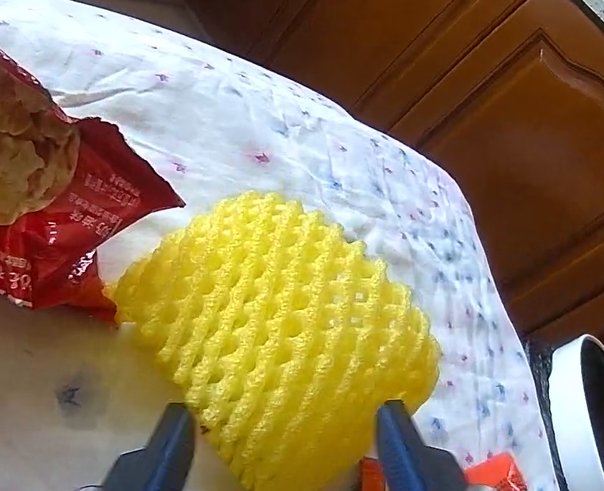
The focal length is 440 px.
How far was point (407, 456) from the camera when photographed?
0.09 m

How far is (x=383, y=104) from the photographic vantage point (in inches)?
32.29

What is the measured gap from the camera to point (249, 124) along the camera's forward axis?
0.813 ft

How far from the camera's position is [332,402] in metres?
0.12

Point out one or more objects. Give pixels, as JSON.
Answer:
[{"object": "red chip bag", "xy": [21, 194]}, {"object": "yellow foam fruit net", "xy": [280, 325]}]

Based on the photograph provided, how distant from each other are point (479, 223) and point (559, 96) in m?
0.25

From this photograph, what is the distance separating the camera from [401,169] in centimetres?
32.6

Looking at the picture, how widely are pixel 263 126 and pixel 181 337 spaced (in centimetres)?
15.8

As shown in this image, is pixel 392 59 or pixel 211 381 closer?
pixel 211 381

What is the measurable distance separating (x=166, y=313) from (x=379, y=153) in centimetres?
22.7

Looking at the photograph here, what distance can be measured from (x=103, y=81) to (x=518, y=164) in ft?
2.06

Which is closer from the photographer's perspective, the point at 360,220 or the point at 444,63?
the point at 360,220

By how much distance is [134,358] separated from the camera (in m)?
0.14

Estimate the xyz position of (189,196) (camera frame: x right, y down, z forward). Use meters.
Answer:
(-0.049, -0.022, 0.192)

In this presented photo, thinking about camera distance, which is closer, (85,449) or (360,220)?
(85,449)

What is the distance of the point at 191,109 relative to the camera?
0.23 m

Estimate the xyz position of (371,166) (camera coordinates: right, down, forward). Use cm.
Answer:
(4.8, -5.4, 30.2)

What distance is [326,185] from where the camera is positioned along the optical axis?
25.6 cm
